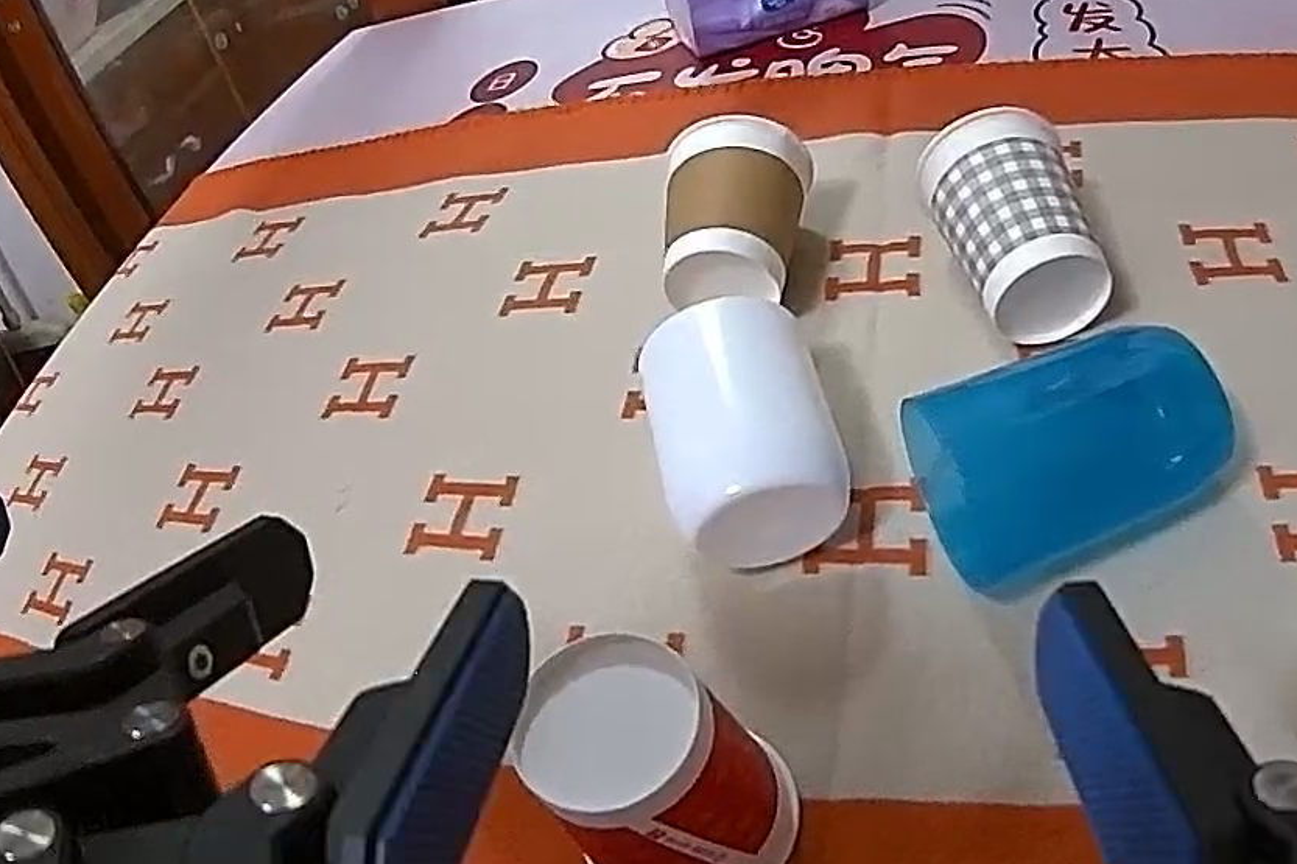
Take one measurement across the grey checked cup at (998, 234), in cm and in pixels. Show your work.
Real span ≈ 5.7 cm
Edge pixels: (952, 254), (1079, 202)
Span in pixels = √((1079 − 952)² + (254 − 202)²) = 137 px
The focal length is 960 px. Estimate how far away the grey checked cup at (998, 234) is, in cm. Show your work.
Depth = focal length × real span / span in pixels = 960 × 5.7 / 137 = 39.9 cm
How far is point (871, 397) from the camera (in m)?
0.39
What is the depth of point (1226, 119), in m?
0.49
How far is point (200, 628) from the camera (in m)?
0.11
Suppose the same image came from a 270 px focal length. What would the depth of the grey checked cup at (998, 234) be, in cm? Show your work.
Depth = focal length × real span / span in pixels = 270 × 5.7 / 137 = 11.2 cm
